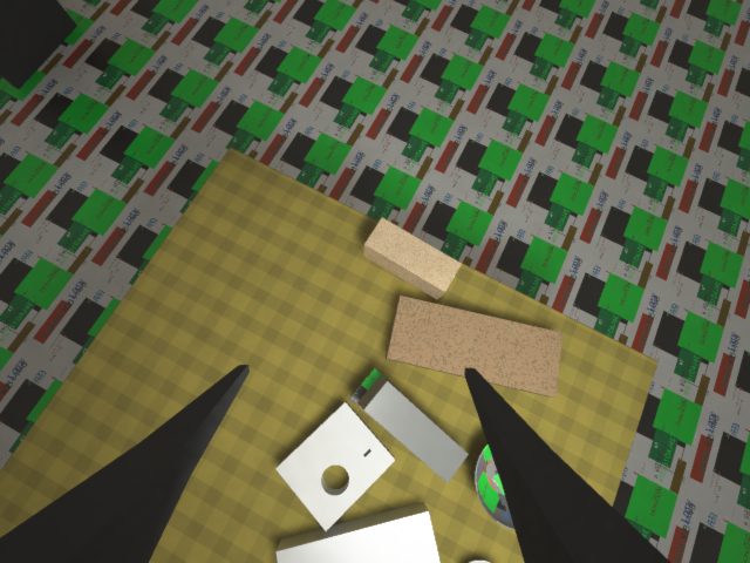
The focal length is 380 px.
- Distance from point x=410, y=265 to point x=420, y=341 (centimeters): 10.1
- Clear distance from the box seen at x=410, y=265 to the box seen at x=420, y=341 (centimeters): 1.2
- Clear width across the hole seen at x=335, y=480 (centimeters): 3.4
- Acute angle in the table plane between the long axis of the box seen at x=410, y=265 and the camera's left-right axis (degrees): 31
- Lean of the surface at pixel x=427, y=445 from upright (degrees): 73
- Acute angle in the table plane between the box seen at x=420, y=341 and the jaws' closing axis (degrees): 12
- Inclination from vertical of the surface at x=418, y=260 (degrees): 90
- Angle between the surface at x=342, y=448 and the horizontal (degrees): 0
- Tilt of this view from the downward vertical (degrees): 14
